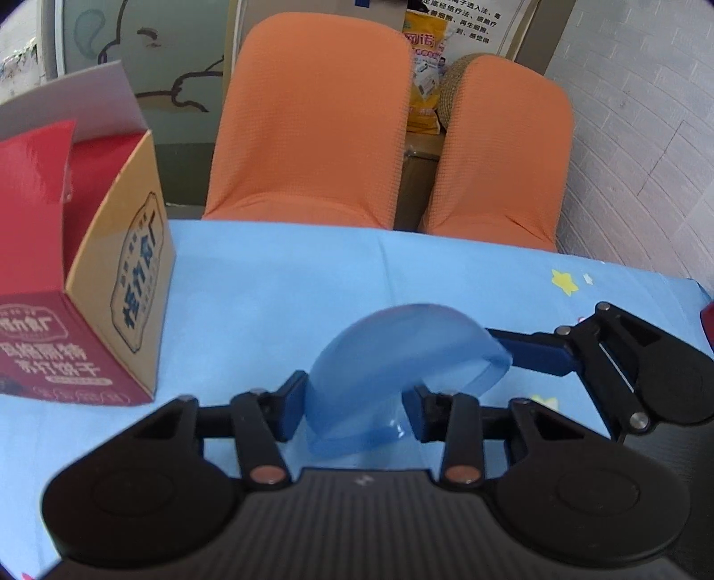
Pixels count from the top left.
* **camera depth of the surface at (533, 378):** 9.1 inches
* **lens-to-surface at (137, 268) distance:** 5.8 inches
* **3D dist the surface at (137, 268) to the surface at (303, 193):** 21.6 inches
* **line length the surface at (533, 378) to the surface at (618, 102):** 36.8 inches
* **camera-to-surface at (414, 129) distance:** 37.2 inches
